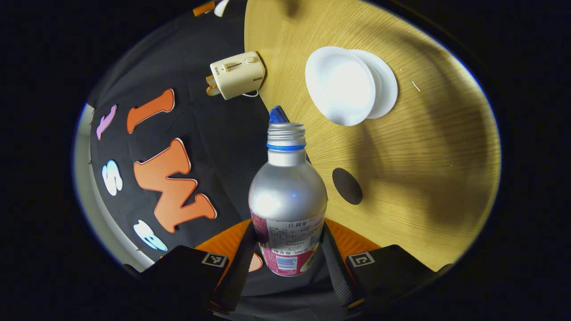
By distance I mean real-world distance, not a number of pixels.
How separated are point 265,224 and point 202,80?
61.8 cm

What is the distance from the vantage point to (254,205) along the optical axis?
0.305 ft

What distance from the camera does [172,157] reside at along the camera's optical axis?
414 millimetres

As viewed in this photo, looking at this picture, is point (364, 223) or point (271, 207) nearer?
point (271, 207)

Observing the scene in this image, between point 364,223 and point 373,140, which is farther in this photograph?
point 364,223

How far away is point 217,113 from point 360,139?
1.743 ft

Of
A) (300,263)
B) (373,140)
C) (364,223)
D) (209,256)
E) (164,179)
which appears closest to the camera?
(209,256)

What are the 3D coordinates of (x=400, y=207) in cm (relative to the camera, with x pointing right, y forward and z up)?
(14.0, 12.3, -6.1)

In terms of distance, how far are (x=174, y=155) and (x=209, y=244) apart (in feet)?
1.648

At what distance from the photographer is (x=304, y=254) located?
99mm

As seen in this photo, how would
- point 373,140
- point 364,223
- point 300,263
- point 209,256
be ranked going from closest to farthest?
point 209,256 → point 300,263 → point 373,140 → point 364,223

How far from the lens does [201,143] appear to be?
1.516ft

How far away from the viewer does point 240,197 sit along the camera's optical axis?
47.9cm

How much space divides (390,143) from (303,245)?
0.134 meters

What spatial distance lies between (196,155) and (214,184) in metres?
0.140

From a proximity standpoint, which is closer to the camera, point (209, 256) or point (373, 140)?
point (209, 256)

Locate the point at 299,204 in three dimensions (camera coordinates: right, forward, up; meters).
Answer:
(0.009, 0.084, -0.029)

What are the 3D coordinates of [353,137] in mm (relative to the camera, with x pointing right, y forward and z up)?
(88, 169, 38)

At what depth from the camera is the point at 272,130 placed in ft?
0.288

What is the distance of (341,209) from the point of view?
30.0 cm

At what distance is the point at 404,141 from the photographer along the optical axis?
0.313 ft

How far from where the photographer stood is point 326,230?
10.8cm

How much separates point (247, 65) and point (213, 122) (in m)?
0.290
